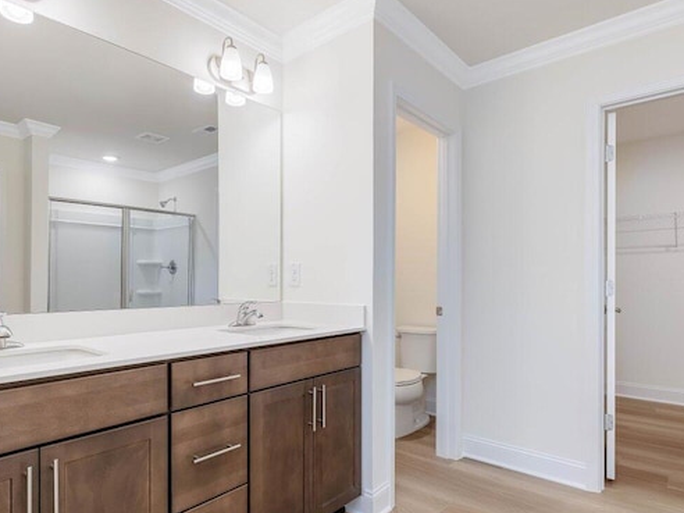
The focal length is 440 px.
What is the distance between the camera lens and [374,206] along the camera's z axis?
6.89 feet

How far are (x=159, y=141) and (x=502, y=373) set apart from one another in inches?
91.4

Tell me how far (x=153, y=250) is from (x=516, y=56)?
2.34m

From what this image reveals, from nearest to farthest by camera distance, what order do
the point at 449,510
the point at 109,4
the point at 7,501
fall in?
the point at 7,501 < the point at 109,4 < the point at 449,510

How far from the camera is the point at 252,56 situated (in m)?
2.35

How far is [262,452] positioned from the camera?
63.5 inches

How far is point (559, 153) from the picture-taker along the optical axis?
2.61 m

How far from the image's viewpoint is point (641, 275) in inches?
171

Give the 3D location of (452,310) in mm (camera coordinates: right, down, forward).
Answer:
(690, 346, 2842)

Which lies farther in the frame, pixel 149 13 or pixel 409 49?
pixel 409 49

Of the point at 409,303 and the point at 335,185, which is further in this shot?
the point at 409,303

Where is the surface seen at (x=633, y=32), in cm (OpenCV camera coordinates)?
(149, -115, 242)

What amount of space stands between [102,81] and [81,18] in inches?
9.0

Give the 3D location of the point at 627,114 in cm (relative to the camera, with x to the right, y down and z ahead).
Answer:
(227, -113, 374)

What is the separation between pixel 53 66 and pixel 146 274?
88 cm

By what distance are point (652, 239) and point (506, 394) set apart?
2657 mm

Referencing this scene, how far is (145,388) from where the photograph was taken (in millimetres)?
1254

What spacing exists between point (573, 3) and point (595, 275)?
4.47 ft

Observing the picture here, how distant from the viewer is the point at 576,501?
2.28 metres

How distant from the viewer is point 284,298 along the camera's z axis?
2435mm

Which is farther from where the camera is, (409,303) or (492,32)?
(409,303)

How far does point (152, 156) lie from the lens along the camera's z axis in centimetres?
202

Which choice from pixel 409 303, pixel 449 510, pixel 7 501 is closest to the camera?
pixel 7 501
